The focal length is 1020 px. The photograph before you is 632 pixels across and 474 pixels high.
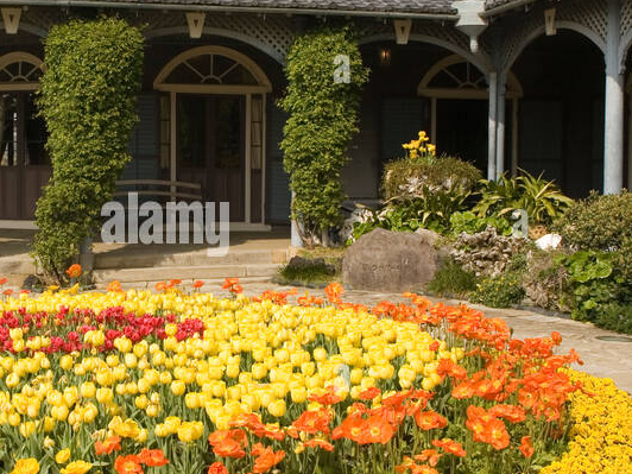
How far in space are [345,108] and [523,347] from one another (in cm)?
801

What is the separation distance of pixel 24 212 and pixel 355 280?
649 cm

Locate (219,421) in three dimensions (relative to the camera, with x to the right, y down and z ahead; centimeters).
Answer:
(-37, 69, 380)

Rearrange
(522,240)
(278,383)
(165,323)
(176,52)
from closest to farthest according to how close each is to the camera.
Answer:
1. (278,383)
2. (165,323)
3. (522,240)
4. (176,52)

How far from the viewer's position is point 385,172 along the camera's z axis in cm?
1406

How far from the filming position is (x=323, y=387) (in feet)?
14.9

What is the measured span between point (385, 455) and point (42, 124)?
12.6m

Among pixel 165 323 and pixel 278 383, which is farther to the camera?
pixel 165 323

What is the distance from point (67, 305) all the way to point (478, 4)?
29.9ft

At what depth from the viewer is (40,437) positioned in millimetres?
3861

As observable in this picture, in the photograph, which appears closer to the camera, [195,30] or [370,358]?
[370,358]

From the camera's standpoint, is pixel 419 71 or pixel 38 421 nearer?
pixel 38 421

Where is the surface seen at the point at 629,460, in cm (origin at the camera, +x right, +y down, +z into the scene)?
(139, 101, 479)

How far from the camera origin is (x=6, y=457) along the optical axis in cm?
382

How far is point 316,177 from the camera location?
13370mm

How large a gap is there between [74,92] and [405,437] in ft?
26.8

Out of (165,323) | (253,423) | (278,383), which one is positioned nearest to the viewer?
(253,423)

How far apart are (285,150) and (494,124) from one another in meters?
3.12

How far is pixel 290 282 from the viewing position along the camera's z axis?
12633 mm

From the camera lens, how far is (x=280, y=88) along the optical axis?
16.1m

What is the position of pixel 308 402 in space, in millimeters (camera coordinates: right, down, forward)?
(-37, 711, 4392)

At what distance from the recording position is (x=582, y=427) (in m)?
5.15

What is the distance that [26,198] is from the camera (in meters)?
15.8
